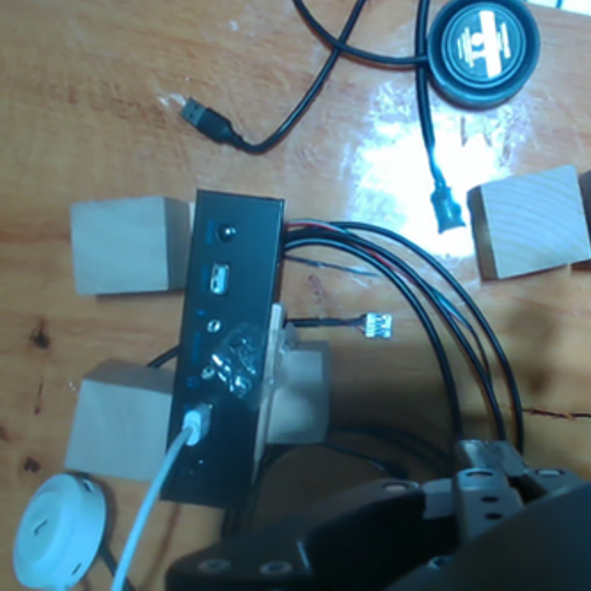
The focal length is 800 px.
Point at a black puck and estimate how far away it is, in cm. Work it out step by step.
Location: (485, 41)
Endpoints: (428, 48), (538, 48)
Apparent span = 538 - 428 = 110 px
Actual span ≈ 5.8 cm
Distance = focal length × actual span / apparent span = 800 × 5.8 / 110 = 42.2 cm
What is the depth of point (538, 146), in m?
0.450
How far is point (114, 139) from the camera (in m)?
0.459
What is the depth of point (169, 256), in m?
0.414
